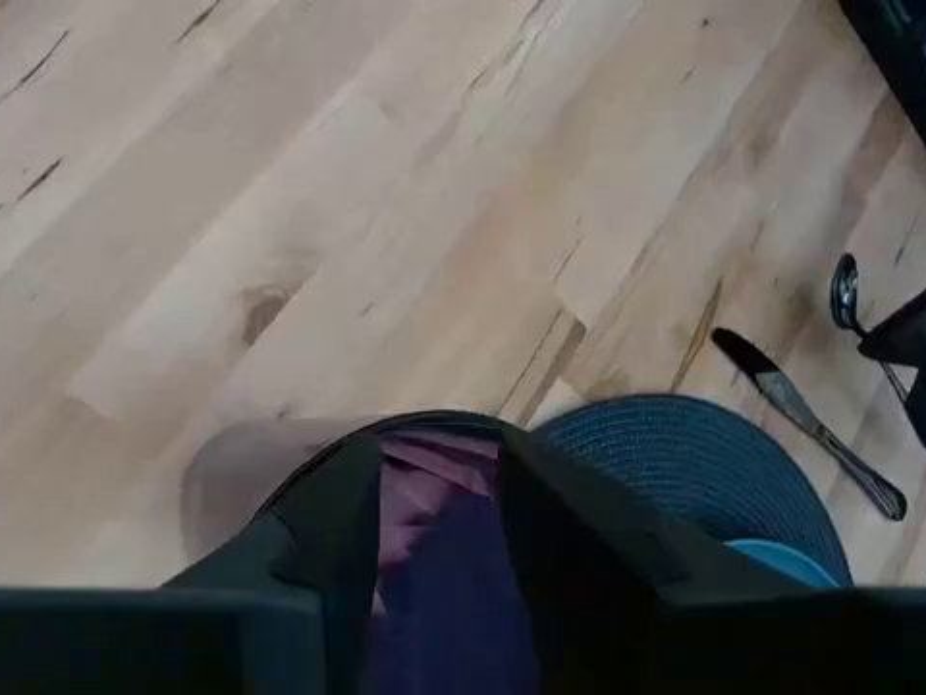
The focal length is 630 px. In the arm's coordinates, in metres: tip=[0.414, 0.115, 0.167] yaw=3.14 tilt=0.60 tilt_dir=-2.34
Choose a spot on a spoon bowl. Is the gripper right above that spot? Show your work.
Spoon bowl: pixel (847, 292)
Going straight down, the gripper lands at: (236, 426)
Gap right in the picture ≈ 0.413 m
Gap up in the picture ≈ 0.082 m
Picture right, in the arm's axes = (cos(yaw), sin(yaw)) = (cos(3.14), sin(3.14)) = (-1.000, 0.002)
Picture up, in the arm's axes = (-sin(yaw), cos(yaw)) = (-0.002, -1.000)
Move = gap right × picture right + gap up × picture up = 0.413 × (-1.000, 0.002) + 0.082 × (-0.002, -1.000) = (-0.413, -0.081) m
New position = tip + move = (0.414, 0.115) + (-0.413, -0.081) = (0.001, 0.034) m
Distance to move = √((-0.413)² + (-0.081)²) = 0.421 m
Lined up (within 0.02 m)? 0.421 ≥ 0.02, so no
